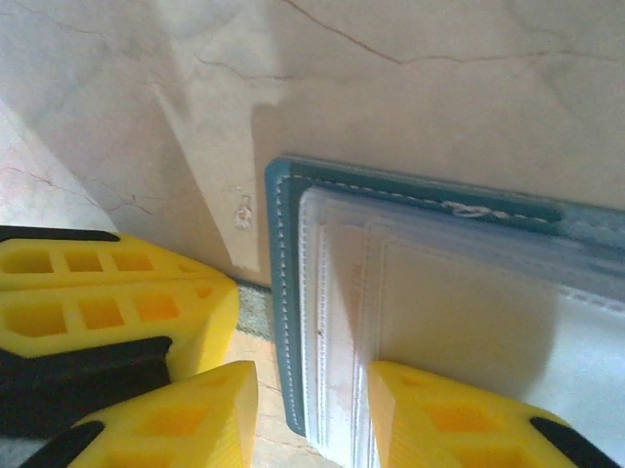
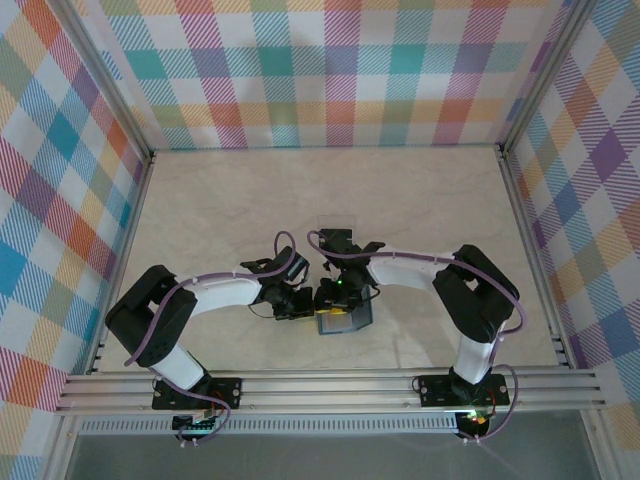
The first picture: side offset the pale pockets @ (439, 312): right 0.025 m
